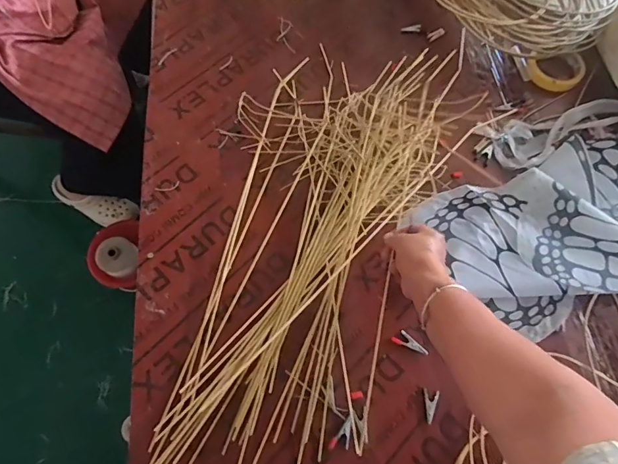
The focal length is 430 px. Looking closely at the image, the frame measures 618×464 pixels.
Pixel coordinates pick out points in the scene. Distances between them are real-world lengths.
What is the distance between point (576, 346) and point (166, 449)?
0.539 m

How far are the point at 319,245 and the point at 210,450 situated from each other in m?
0.291

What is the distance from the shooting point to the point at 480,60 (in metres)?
0.788

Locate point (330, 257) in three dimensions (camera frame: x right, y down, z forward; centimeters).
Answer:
(2.8, 3.5, 58.2)

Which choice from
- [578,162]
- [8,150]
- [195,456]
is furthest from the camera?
[8,150]

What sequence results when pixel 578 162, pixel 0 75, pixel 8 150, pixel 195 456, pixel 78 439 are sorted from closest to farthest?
pixel 195 456 → pixel 578 162 → pixel 0 75 → pixel 78 439 → pixel 8 150

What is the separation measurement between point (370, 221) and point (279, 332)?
20.9cm

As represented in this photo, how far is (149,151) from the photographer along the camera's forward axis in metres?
0.671

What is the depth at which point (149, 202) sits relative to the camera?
25.00 inches

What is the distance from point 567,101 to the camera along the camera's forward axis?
2.567ft

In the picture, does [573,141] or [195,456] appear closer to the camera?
[195,456]

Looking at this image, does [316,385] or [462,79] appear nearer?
[316,385]

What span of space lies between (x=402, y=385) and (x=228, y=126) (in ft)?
1.534

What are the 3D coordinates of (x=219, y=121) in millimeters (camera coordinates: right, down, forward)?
(-145, -178, 700)

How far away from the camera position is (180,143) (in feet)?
2.223

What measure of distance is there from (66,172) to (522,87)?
3.709 ft

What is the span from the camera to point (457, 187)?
0.683 m

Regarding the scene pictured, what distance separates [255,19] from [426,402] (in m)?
0.708

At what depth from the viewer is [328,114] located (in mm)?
693

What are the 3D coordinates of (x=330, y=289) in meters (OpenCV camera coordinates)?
(0.029, 0.076, 0.573)

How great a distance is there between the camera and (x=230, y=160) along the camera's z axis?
2.227 feet

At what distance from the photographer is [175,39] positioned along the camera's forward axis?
0.770 meters
